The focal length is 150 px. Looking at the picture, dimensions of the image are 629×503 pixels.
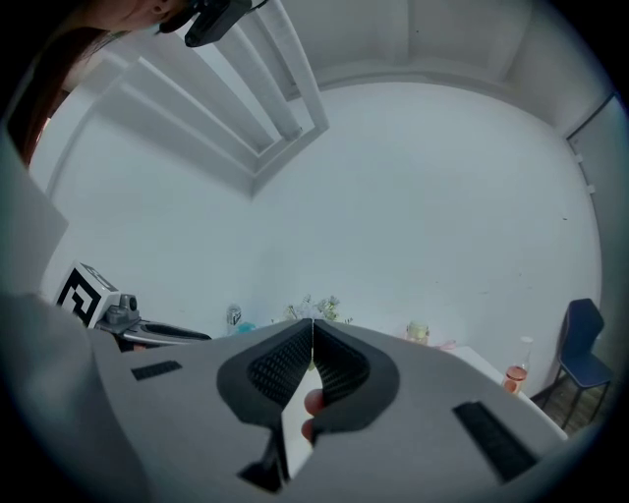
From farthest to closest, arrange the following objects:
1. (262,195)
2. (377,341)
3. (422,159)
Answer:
(262,195) → (422,159) → (377,341)

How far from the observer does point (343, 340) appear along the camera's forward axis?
7.2 centimetres

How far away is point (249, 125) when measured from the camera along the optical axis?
0.750 m

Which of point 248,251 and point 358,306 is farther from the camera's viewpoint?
point 248,251

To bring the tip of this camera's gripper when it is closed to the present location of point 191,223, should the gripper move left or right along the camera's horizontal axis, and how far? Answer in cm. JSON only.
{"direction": "left", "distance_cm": 54.3}

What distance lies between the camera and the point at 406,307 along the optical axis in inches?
22.41

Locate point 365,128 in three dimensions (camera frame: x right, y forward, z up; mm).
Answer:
(299, 727, 725)

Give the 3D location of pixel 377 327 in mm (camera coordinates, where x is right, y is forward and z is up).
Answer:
(281, 596, -359)

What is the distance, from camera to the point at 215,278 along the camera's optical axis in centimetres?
65.1

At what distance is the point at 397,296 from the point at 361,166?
0.665 metres

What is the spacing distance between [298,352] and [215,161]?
0.934 m

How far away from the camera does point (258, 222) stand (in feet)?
2.844

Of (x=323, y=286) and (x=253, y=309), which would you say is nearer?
(x=323, y=286)

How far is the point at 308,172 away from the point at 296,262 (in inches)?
20.45

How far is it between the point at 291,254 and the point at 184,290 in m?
0.528

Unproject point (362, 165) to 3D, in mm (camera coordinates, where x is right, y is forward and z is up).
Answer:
(246, 708, 438)

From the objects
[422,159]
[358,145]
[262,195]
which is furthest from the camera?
[262,195]

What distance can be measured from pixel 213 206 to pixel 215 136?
415mm

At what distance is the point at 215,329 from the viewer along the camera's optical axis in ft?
1.987

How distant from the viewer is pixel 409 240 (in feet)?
1.966

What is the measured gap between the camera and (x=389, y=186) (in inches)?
25.67

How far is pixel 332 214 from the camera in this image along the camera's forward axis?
2.384 feet

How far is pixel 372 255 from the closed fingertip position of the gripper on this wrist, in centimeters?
59.9

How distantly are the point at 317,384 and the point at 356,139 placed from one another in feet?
3.797

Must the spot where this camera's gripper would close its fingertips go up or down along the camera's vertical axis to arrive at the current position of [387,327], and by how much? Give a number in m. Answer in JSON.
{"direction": "down", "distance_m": 0.303}

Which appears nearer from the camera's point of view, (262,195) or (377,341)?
(377,341)

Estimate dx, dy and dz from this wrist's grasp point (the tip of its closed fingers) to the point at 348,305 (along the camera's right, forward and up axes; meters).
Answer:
(0.158, 0.544, -0.209)
